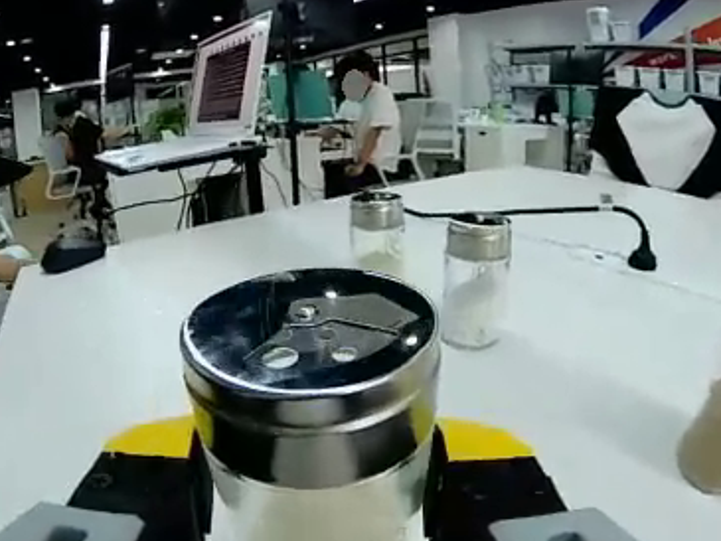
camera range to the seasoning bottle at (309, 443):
0.07 meters
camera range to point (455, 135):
3.47 meters
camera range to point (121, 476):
0.07 meters
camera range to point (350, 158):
2.39 meters
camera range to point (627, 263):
0.40 meters
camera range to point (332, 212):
0.67 meters
